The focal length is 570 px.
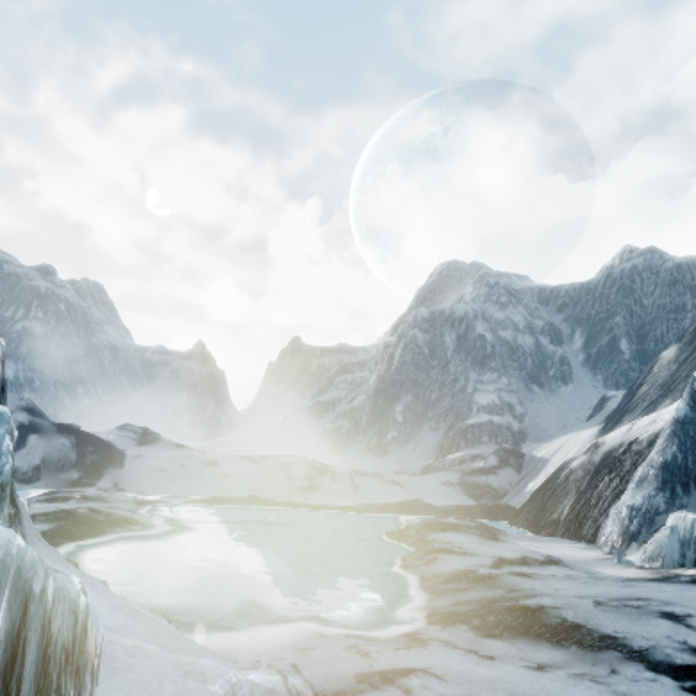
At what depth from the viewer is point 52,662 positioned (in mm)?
2019

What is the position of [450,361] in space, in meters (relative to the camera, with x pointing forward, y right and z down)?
(70.47, 11.72, 2.05)

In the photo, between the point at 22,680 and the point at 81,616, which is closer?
the point at 22,680

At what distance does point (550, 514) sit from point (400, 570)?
49.5 feet

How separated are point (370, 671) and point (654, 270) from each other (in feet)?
255

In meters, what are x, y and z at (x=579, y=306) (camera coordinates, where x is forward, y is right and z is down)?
(80.84, 29.68, -4.87)

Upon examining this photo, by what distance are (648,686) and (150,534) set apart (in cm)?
1603

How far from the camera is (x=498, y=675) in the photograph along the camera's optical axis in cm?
844

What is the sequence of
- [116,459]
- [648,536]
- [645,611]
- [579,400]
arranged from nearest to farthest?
[645,611] < [648,536] < [116,459] < [579,400]

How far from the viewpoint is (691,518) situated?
20.6 meters

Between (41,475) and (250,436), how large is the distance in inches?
1835

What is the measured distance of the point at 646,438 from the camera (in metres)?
27.2

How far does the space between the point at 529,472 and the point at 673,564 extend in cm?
2611

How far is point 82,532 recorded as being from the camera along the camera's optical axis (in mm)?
17456

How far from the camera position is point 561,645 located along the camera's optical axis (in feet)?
33.2

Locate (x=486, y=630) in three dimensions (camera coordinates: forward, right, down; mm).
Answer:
(10860, 2594, 5462)

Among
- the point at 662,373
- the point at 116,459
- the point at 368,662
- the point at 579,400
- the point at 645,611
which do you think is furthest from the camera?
the point at 579,400

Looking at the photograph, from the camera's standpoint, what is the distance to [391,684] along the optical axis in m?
7.44

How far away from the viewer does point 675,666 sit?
29.8ft

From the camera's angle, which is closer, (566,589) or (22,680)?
(22,680)

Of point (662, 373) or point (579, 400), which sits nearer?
point (662, 373)

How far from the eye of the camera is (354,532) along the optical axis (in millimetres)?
26315

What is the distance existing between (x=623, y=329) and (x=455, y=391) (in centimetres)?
2101
